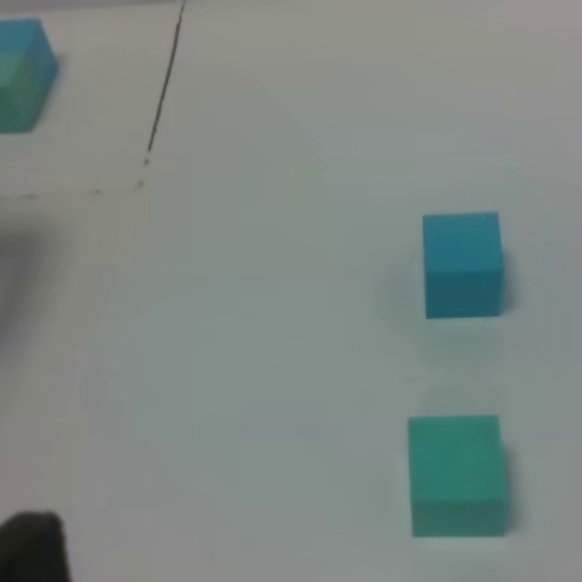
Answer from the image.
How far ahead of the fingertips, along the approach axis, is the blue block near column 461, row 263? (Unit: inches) 10.2 in
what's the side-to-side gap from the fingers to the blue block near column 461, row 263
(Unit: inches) right by 2.5 in
